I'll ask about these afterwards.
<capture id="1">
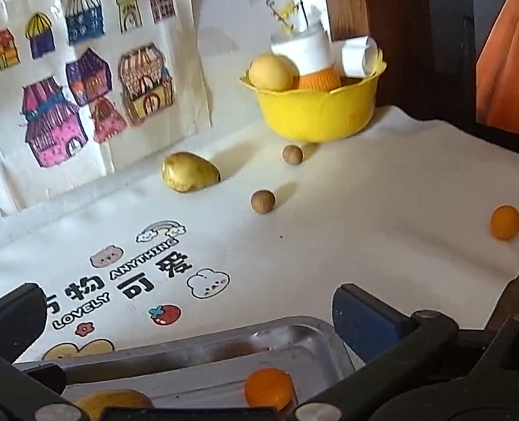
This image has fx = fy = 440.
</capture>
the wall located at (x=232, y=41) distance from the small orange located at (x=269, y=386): 53.2 cm.
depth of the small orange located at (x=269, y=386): 29.2 cm.
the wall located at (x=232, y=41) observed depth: 65.7 cm.
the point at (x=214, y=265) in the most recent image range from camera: 45.1 cm.
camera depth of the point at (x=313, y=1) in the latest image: 67.8 cm.
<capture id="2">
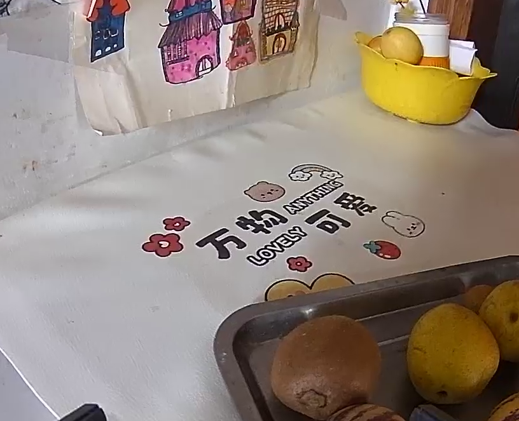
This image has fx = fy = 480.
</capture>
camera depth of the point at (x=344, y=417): 19.4 cm.
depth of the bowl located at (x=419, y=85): 60.9 cm.
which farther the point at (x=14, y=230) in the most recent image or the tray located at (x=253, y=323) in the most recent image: The point at (x=14, y=230) in the most recent image.
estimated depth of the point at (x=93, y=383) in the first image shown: 33.0 cm.
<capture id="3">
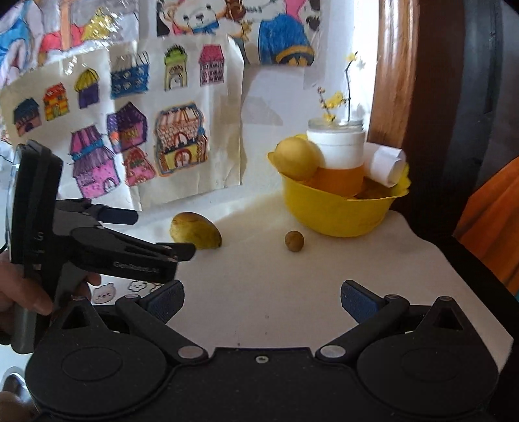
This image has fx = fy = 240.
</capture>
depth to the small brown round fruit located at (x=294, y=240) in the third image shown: 33.1 cm.
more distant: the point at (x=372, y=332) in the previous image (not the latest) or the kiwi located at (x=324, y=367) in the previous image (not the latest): The point at (x=372, y=332) in the previous image (not the latest).
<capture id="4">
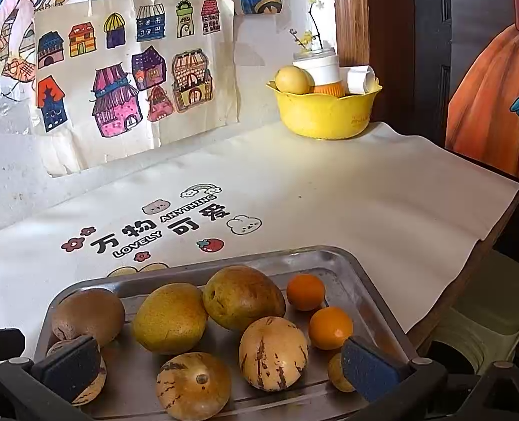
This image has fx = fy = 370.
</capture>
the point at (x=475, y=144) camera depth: 79.3 cm.
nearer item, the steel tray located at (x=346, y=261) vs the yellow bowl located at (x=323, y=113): The steel tray.
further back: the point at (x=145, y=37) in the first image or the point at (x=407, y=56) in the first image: The point at (x=407, y=56) in the first image.
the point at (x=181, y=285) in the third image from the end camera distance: 32.7 cm.
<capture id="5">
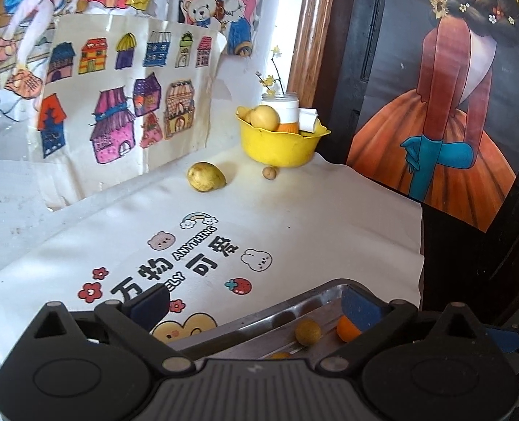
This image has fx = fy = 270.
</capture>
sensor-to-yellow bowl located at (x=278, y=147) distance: 54.3 cm.
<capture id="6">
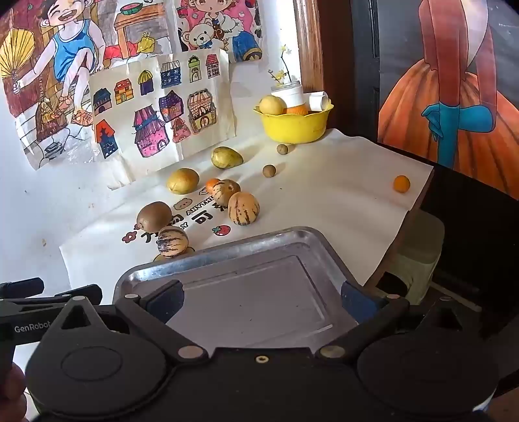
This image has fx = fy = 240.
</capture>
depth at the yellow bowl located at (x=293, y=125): 55.5 cm.
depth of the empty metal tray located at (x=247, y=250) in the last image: 34.3 cm.
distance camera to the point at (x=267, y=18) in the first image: 68.5 cm.
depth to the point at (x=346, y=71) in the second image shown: 73.6 cm.
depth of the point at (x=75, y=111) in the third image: 23.1 cm.
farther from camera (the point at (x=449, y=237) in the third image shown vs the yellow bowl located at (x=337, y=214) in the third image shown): The point at (x=449, y=237) in the third image shown.
